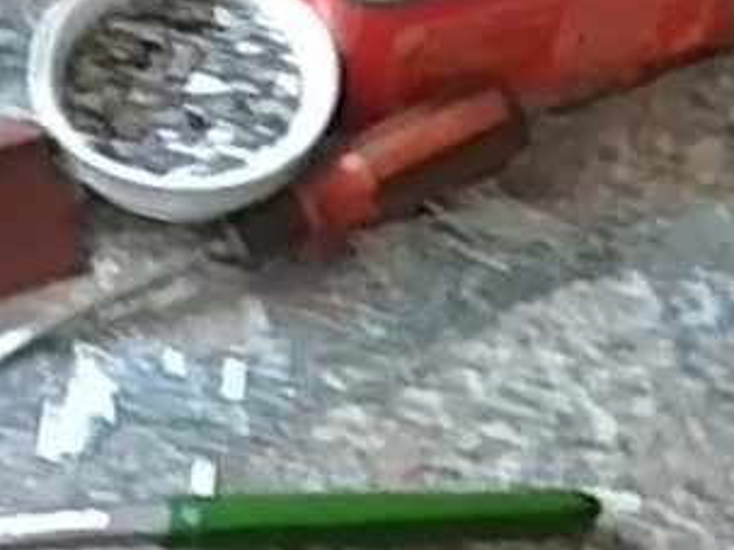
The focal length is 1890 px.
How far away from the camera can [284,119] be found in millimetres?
474

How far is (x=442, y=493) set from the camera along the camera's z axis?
1.441 ft

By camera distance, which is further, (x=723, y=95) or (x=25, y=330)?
(x=723, y=95)

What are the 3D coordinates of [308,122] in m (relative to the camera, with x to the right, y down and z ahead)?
(-0.015, -0.038, 0.472)

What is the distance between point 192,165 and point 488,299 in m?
0.081

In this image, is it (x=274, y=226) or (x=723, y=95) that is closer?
(x=274, y=226)

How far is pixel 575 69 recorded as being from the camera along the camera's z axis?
19.99 inches

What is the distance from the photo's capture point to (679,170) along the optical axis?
19.80 inches

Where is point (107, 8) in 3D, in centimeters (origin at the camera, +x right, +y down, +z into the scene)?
(-6.7, -6.9, 48.8)

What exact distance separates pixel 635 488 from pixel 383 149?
0.339ft

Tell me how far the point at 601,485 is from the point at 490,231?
7.4cm

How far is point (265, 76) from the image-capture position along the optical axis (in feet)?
1.587

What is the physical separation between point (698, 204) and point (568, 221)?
0.114ft

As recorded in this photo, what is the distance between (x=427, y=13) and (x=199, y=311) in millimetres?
94

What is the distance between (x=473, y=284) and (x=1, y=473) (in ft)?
0.416

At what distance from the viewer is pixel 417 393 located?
0.459 metres

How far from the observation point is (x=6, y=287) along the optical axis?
0.466 meters

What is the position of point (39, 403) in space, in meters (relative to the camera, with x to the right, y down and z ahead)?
(-0.078, 0.031, 0.447)

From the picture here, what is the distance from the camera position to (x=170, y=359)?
457mm

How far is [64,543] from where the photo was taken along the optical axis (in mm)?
422
